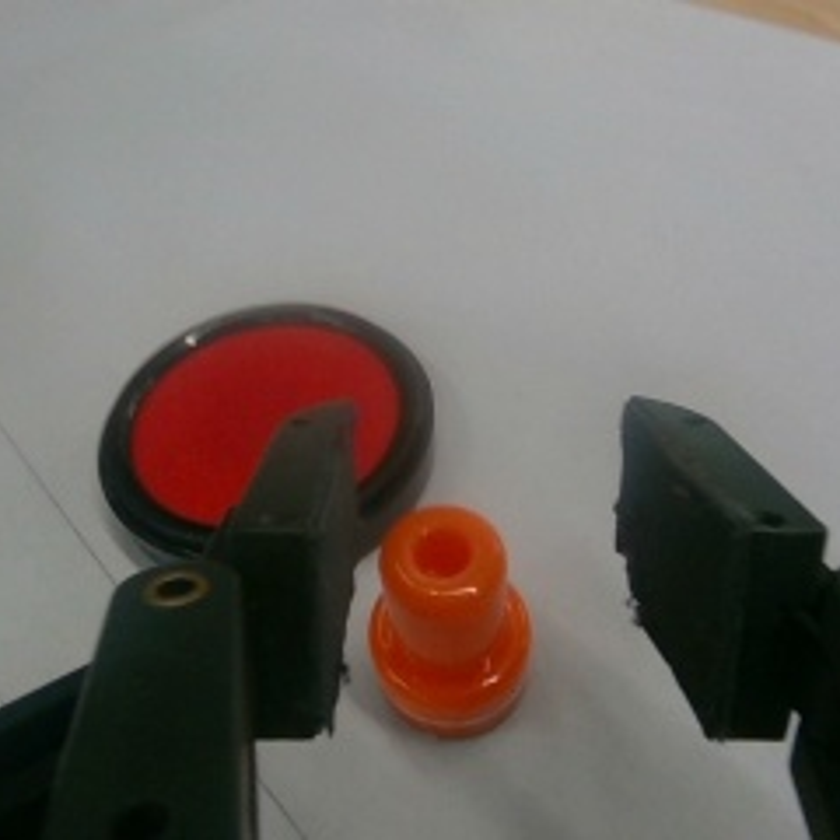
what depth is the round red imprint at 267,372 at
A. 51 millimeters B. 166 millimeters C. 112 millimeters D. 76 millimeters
B
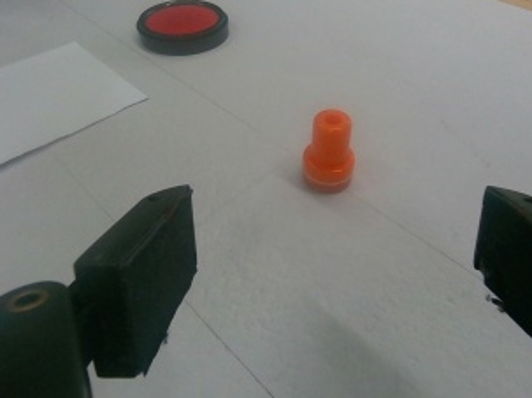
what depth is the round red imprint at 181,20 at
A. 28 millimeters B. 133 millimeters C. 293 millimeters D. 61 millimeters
C
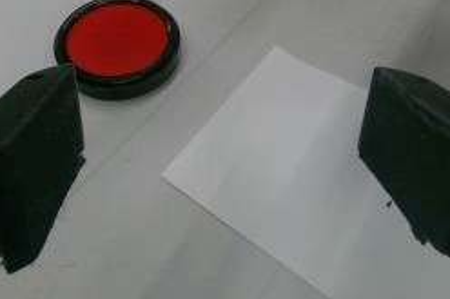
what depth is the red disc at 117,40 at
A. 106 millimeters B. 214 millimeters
B
